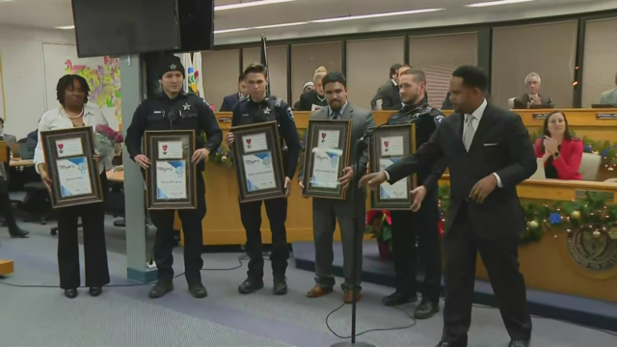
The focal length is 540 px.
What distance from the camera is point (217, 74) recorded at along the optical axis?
1341 centimetres

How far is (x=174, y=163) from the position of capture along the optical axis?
3803 mm

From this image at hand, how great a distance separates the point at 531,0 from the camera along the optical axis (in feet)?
28.3

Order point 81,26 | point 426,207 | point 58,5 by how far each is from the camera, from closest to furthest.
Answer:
1. point 426,207
2. point 81,26
3. point 58,5

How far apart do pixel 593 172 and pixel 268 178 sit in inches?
116

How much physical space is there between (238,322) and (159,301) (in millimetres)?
743

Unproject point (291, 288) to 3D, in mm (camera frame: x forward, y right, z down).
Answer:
(4129, -129, 884)

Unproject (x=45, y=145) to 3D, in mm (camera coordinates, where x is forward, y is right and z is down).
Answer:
(3783, -1847, -200)

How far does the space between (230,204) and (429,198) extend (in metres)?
2.29

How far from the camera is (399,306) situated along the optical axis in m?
3.70

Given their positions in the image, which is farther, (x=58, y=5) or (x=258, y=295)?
(x=58, y=5)

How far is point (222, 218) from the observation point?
5.20 m

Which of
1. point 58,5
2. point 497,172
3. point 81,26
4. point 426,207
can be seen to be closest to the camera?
point 497,172

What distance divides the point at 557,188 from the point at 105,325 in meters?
3.06

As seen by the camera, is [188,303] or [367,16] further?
[367,16]

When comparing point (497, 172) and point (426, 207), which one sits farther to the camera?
point (426, 207)

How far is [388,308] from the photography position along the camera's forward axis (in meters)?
3.67

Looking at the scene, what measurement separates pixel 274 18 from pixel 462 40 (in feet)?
11.9

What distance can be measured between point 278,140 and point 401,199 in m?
0.97

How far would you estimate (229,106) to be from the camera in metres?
6.37

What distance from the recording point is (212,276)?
14.7ft

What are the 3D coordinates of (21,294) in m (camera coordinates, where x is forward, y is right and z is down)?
(4.00, -2.13, 0.90)

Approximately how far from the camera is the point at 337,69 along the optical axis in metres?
11.8
